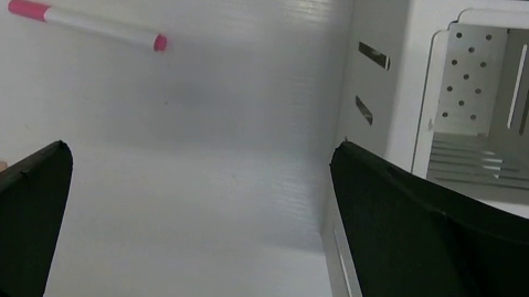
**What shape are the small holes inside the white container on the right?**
round

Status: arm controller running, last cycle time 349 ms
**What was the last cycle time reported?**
349 ms

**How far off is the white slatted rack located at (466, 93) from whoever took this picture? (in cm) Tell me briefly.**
Its depth is about 27.7 centimeters.

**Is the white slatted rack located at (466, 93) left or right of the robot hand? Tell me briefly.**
Should be right.

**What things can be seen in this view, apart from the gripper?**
a pink and white marker, a white slotted container, a pale tabletop

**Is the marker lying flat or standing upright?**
lying flat

